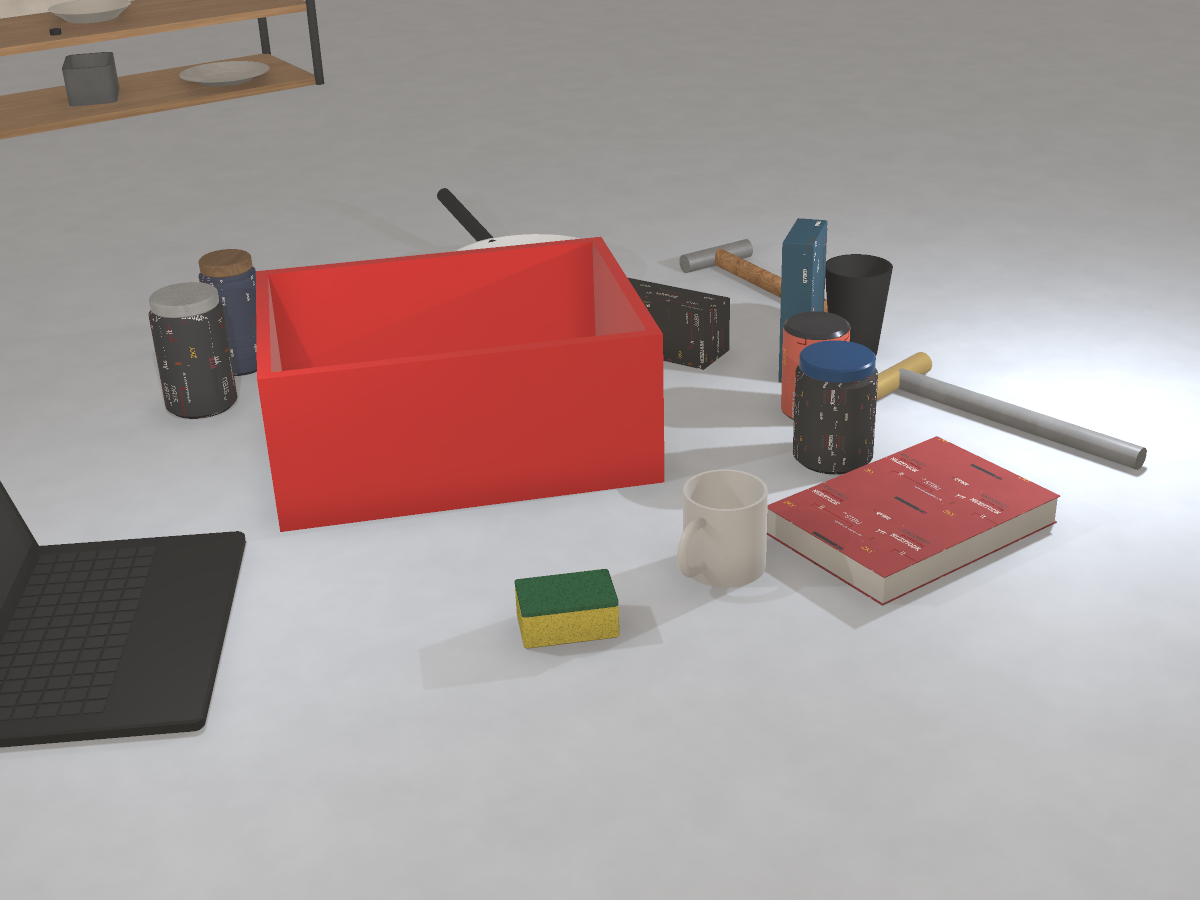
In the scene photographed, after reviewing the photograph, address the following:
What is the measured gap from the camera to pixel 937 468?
4.954ft

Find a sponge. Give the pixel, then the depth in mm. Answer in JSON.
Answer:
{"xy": [567, 608], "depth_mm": 1291}

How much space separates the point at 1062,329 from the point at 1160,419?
0.261 m

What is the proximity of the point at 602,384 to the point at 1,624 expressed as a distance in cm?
60.9

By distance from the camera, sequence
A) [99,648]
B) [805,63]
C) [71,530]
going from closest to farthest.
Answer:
[99,648]
[71,530]
[805,63]

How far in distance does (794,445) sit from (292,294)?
0.592 m

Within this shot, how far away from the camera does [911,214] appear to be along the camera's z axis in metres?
2.295

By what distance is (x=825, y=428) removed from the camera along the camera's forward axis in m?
1.540

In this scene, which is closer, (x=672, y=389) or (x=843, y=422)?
(x=843, y=422)

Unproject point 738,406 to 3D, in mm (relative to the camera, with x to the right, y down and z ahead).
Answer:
(161, -50, 1720)

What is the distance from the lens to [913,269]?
2088 mm

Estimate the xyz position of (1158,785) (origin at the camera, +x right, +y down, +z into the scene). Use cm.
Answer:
(42.3, 25.4, 112.4)

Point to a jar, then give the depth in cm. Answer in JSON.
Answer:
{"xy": [835, 407], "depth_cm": 152.6}

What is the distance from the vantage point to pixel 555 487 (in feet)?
5.053

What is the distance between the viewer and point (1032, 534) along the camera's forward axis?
145.0 centimetres

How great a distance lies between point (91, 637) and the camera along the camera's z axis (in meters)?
1.321

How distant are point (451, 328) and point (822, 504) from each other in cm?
52.8

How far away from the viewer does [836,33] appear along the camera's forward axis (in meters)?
3.427

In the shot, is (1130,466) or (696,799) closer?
(696,799)
